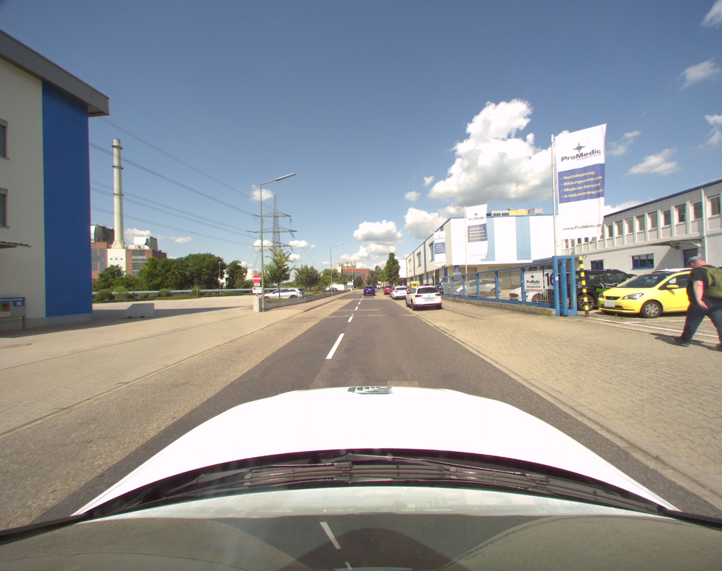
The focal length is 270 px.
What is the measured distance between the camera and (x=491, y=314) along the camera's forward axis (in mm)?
11615

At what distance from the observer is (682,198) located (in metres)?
21.6

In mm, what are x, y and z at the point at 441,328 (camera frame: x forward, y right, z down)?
(9871, 2769, 1615)

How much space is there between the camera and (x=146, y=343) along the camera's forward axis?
27.2 ft

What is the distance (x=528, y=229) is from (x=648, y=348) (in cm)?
3759

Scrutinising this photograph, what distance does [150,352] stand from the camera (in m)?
7.21

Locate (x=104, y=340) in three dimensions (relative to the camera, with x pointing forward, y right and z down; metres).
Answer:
(8.99, -8.71, 1.85)

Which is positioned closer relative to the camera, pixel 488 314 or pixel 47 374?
pixel 47 374

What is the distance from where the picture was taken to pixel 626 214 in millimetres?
26358

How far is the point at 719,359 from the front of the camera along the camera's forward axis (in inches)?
171

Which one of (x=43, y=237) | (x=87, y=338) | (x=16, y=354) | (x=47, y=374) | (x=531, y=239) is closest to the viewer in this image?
(x=47, y=374)

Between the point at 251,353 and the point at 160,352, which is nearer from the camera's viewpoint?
the point at 251,353

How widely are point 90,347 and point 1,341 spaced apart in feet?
14.6

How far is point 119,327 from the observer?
1219 cm

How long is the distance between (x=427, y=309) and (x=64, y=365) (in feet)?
50.0

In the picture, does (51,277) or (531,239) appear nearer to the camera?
(51,277)

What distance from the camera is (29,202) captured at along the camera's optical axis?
1269 cm

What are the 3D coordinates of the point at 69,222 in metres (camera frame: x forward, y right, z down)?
(14.28, -15.66, -3.18)

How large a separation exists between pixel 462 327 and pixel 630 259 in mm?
27889

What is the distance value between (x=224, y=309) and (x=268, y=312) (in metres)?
5.48

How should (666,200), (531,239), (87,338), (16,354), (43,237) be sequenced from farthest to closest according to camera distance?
(531,239) → (666,200) → (43,237) → (87,338) → (16,354)

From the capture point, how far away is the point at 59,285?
13763 millimetres

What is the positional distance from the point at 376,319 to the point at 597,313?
27.8 feet
